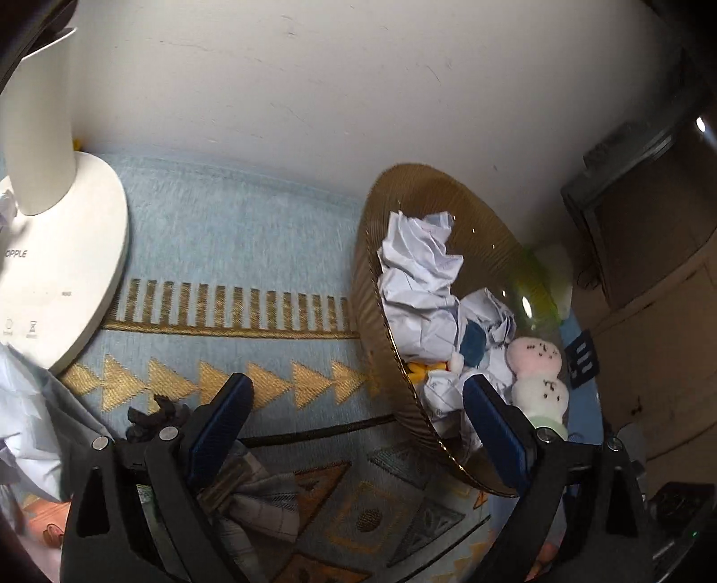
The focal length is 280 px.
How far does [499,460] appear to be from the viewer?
7.2 centimetres

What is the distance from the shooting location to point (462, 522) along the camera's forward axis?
20.2 cm

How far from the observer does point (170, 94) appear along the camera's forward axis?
0.400 ft

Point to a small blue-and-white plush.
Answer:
(471, 343)

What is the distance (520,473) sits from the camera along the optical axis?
0.058 metres

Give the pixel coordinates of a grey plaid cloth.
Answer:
(256,498)

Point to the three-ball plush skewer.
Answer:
(536, 359)

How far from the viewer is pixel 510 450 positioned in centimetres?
6.7

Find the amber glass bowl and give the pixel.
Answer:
(372, 287)
